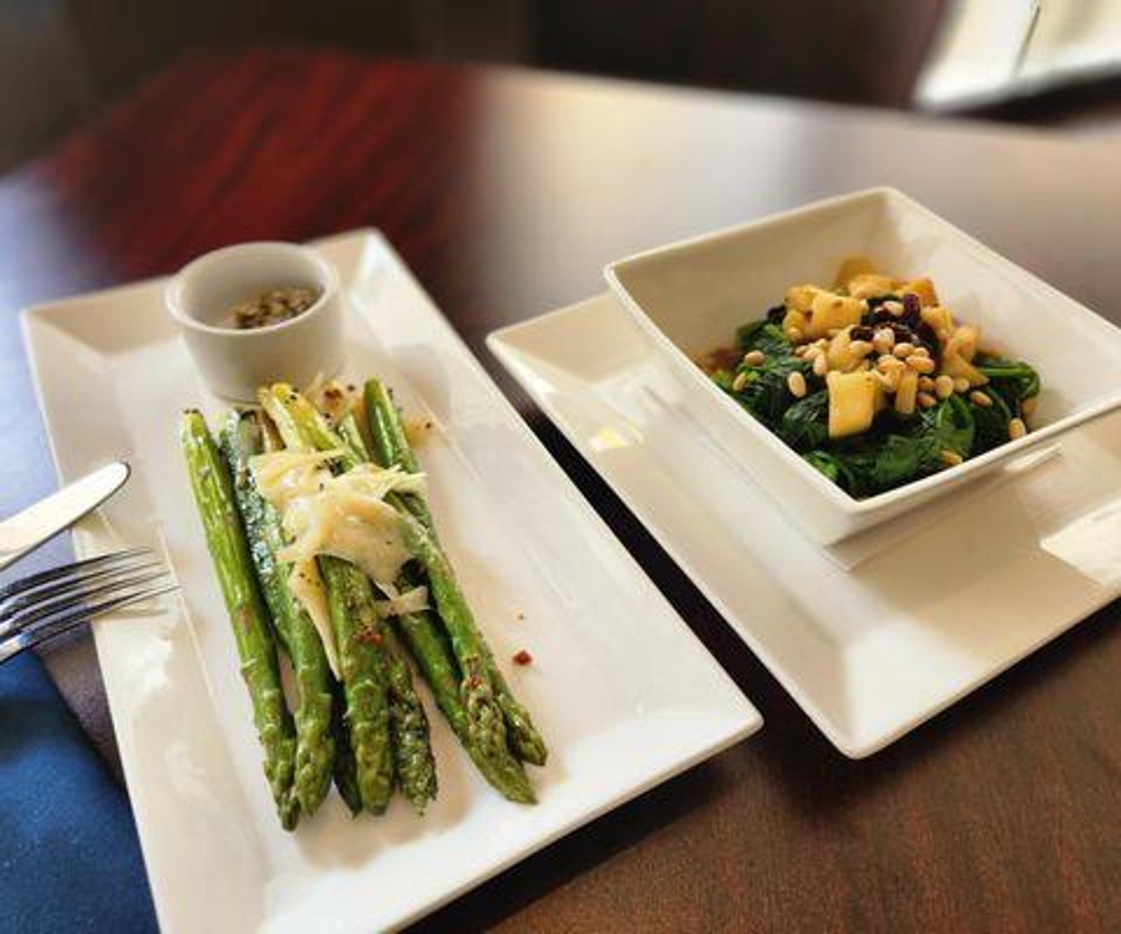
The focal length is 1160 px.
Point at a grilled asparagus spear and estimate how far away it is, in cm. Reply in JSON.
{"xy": [241, 608], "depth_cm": 35.6}
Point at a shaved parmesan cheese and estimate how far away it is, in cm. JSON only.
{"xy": [337, 510], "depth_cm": 36.1}
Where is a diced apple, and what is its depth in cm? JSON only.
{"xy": [851, 402], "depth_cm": 37.2}
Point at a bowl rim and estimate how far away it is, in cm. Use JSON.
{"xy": [248, 251], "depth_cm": 47.0}
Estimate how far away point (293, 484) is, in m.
0.373
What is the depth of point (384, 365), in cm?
47.3
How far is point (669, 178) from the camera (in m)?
0.611
